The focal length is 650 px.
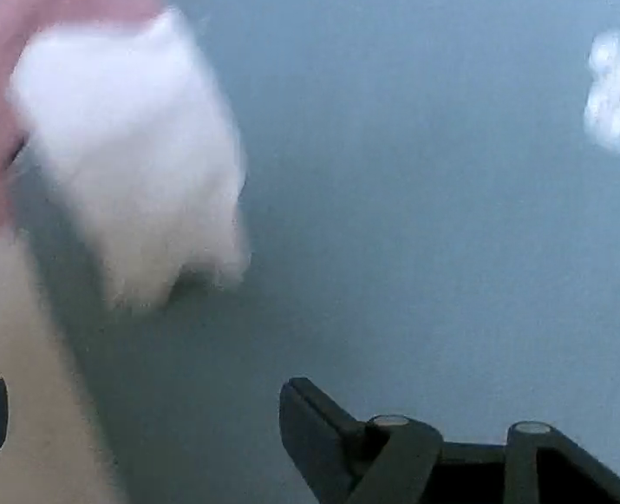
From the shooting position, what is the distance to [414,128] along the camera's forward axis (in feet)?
0.997

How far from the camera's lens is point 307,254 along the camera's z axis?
26.5cm

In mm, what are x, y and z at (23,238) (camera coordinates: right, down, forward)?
(-138, -6, 292)

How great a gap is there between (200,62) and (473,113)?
0.171 m

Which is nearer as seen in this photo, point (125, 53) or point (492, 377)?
point (492, 377)

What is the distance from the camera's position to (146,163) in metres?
0.290

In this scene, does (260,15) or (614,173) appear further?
(260,15)

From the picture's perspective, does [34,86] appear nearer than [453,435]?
No

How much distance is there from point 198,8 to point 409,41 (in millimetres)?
162

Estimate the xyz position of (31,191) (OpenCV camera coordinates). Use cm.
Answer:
(-14.5, -3.2, 31.5)

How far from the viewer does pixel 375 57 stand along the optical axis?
1.141ft

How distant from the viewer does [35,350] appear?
0.803 ft

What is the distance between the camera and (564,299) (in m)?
0.231

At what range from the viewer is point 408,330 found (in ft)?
0.772

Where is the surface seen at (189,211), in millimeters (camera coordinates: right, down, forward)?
(-50, -17, 267)

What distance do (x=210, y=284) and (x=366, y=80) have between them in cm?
14.4

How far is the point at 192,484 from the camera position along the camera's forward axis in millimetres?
207

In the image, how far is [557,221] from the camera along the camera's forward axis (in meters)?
0.254

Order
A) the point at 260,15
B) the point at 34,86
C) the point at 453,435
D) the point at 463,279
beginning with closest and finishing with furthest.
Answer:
the point at 453,435
the point at 463,279
the point at 34,86
the point at 260,15

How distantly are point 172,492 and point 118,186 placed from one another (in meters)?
0.145

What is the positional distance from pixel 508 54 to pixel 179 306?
0.720 ft

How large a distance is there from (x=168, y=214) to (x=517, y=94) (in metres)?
0.181

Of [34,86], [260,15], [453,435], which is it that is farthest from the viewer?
[260,15]
